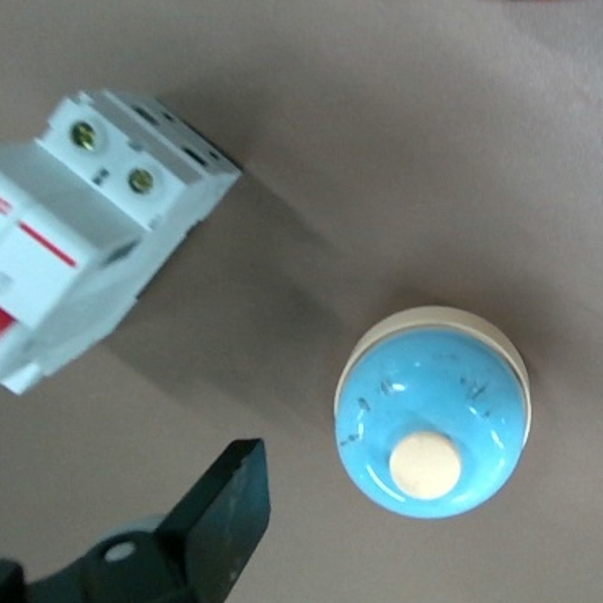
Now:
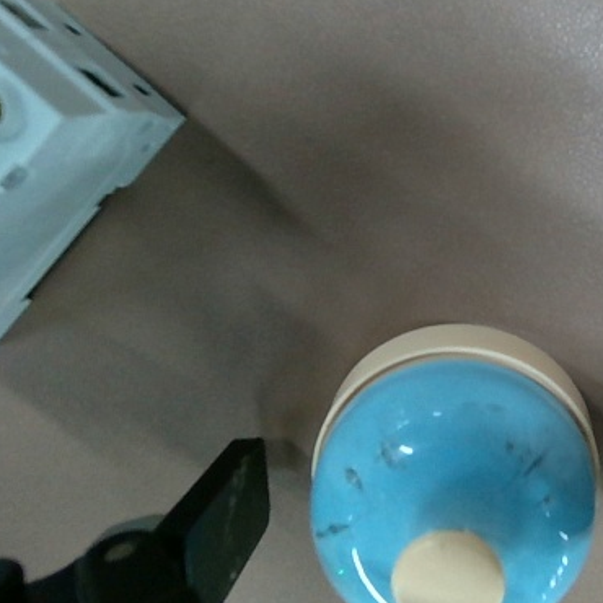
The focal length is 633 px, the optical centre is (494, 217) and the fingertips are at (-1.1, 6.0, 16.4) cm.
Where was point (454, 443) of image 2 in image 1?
[428, 380]
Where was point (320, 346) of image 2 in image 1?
[338, 324]
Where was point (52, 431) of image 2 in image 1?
[152, 389]
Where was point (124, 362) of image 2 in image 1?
[202, 339]
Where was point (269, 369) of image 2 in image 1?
[304, 340]
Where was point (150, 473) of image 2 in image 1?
[219, 419]
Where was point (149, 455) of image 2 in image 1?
[218, 405]
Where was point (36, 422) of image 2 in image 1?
[141, 384]
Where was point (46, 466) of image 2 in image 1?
[147, 416]
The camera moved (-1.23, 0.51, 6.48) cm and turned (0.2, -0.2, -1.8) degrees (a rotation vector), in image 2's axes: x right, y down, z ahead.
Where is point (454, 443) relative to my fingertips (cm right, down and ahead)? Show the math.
Same point in image 1: (428, 380)
Lens distortion: small
Corrected for the turn = (428, 380) rotated by (-0.2, 0.2, 1.8) degrees = (425, 380)
Parallax in y = 380 - 443 = -63 px
Pixels from centre = 380 - 217 = 163 px
Depth = (focal length * move down - pixels from centre * move ahead) / parallax = (633 * 0.51 - 163 * 6.48) / (-63) = (322.83 - 1056.24) / (-63) = -733.41 / (-63) = 11.6 cm
Right of the camera = (x - centre x) * depth / focal length = (454 - 494) * 11.6 / 633 = -0.7 cm
Down from the camera = (y - centre y) * depth / focal length = (443 - 217) * 11.6 / 633 = 4.1 cm
Offset = (right, down, depth) - fingertips = (-0.7, 4.1, 11.6) - (-1.1, 6.0, 16.4) = (0.4, -1.9, -4.8) cm
Would the fingertips close on that exact spot? no
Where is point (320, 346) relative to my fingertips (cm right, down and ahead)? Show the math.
Same point in image 1: (338, 324)
Lens distortion: small
Corrected for the turn = (338, 324) rotated by (-0.2, 0.2, 1.8) degrees = (337, 321)
Parallax in y = 321 - 346 = -25 px
Pixels from centre = 321 - 217 = 104 px
Depth = (focal length * move down - pixels from centre * move ahead) / parallax = (633 * 0.51 - 104 * 6.48) / (-25) = (322.83 - 673.92) / (-25) = -351.09 / (-25) = 14.0 cm
Right of the camera = (x - centre x) * depth / focal length = (320 - 494) * 14.0 / 633 = -3.8 cm
Down from the camera = (y - centre y) * depth / focal length = (346 - 217) * 14.0 / 633 = 2.9 cm
Offset = (right, down, depth) - fingertips = (-3.8, 2.9, 14.0) - (-1.1, 6.0, 16.4) = (-2.7, -3.1, -2.4) cm
Would the fingertips close on that exact spot? no
